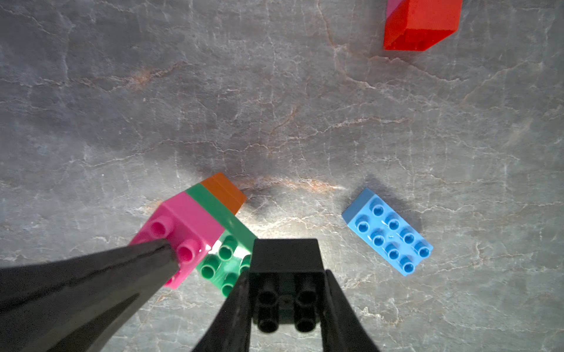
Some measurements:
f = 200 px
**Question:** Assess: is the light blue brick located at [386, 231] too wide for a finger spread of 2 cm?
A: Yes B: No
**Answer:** A

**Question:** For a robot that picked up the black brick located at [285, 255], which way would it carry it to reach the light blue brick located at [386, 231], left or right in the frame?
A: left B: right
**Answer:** B

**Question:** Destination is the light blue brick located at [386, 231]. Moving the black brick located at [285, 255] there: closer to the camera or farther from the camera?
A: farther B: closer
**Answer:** A

